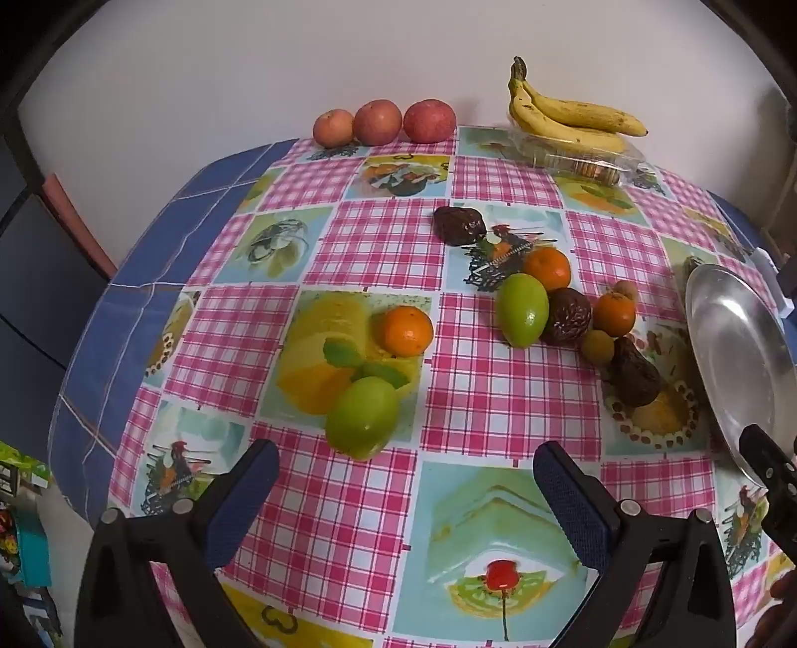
### To turn away from the green fruit near x=521, y=300, should the wrist camera pan left or right?
left

### If this photo were printed on thin paper, held up to a light and viewed from the back, on which side would the green fruit near x=521, y=300 be: right or left?
left

